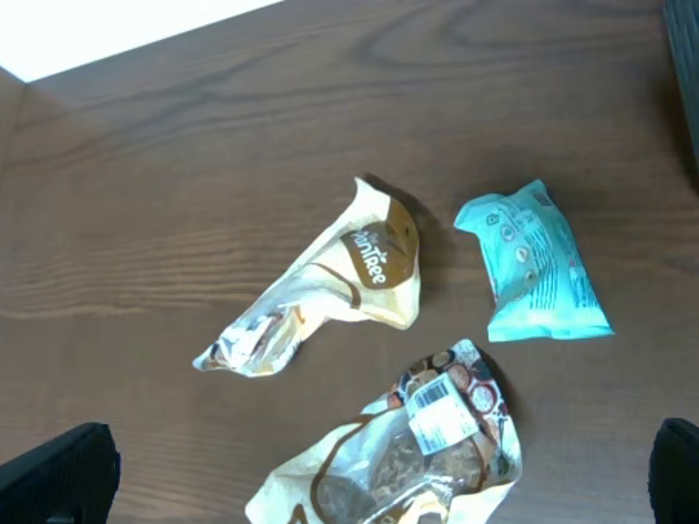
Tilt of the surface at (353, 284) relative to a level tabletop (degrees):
28°
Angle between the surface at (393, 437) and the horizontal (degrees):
40°
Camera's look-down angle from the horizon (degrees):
61°
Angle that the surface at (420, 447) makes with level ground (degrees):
25°
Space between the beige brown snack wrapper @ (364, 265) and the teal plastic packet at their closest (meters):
0.030 meters
